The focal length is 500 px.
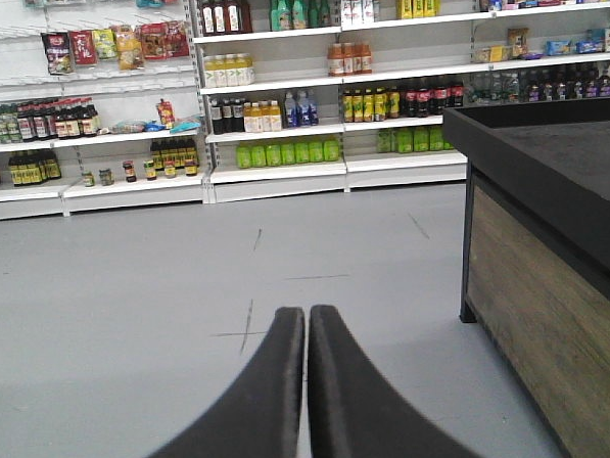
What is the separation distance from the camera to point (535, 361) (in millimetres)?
1211

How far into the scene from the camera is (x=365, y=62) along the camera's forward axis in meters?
3.130

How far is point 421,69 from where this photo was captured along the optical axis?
129.14 inches

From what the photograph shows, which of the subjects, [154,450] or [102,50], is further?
[102,50]

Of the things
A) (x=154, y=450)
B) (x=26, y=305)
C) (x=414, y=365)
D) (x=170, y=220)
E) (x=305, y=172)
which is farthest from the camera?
(x=305, y=172)

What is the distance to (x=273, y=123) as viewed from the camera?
3125 millimetres

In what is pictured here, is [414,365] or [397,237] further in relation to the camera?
[397,237]

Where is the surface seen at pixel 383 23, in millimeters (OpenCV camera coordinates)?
(454, -1195, 2919)

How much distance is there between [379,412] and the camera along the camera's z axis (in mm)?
75

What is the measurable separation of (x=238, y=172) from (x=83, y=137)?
0.979m

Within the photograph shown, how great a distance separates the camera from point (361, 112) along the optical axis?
317.8 centimetres

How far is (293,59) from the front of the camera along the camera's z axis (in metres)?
3.261

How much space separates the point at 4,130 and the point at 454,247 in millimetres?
2786

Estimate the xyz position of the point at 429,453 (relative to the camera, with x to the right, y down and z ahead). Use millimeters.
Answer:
(15, 28, 64)

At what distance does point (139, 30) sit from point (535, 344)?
2.930 m

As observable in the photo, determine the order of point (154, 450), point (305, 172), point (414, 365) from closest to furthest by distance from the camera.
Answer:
point (154, 450) < point (414, 365) < point (305, 172)

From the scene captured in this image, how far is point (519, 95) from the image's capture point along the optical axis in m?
3.158

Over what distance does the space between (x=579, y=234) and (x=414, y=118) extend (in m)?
2.456

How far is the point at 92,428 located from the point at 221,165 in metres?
2.301

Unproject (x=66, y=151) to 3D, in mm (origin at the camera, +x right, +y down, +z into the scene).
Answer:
(-1614, -525, 3438)

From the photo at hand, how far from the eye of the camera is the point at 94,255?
2.574m

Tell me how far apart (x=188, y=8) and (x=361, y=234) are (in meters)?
1.820

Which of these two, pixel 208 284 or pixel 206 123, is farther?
pixel 206 123
